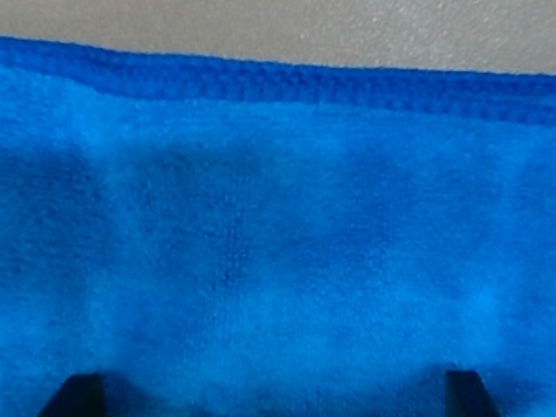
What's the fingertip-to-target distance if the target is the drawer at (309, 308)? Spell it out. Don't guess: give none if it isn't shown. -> none
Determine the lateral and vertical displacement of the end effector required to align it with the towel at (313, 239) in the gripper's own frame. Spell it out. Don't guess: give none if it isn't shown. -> right by one centimetre, up by four centimetres
